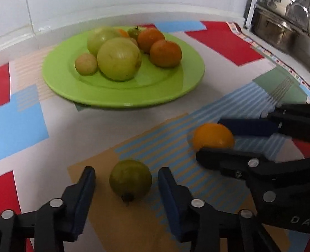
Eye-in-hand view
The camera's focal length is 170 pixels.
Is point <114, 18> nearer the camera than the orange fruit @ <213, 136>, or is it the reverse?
the orange fruit @ <213, 136>
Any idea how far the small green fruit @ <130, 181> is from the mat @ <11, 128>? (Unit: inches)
5.6 in
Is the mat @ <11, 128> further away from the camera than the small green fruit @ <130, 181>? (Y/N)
Y
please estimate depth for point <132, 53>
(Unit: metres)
0.170 m
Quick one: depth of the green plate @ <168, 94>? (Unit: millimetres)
166 mm
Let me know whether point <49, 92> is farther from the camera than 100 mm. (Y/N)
Y
